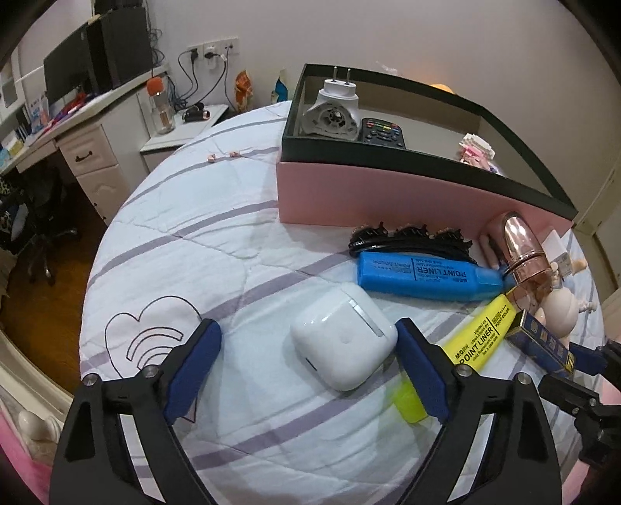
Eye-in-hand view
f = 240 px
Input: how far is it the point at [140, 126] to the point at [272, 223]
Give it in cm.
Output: I get 99.6 cm.
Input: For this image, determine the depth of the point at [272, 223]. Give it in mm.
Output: Estimated at 148 mm.
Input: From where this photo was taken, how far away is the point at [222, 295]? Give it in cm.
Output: 11.8 cm.
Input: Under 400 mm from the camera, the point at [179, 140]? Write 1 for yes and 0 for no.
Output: 0
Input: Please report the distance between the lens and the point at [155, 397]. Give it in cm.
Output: The depth is 5.6 cm.
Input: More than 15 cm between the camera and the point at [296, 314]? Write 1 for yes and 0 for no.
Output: 0
